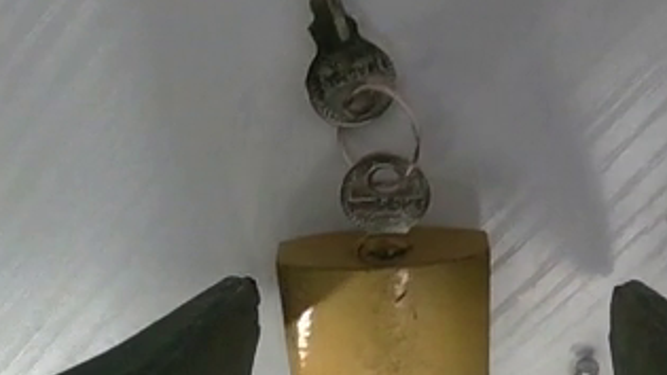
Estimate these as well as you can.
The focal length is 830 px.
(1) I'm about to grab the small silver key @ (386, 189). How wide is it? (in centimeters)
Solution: It's about 1.5 centimeters across.
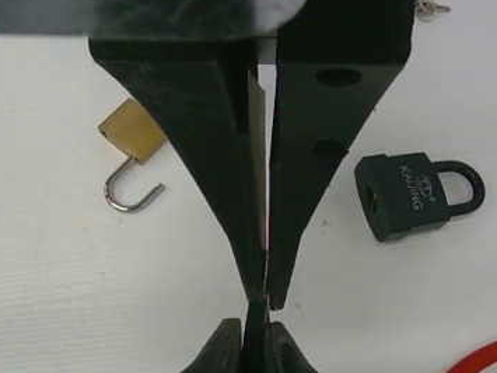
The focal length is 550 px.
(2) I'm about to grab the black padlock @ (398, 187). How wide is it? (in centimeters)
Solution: It's about 5.3 centimeters across.
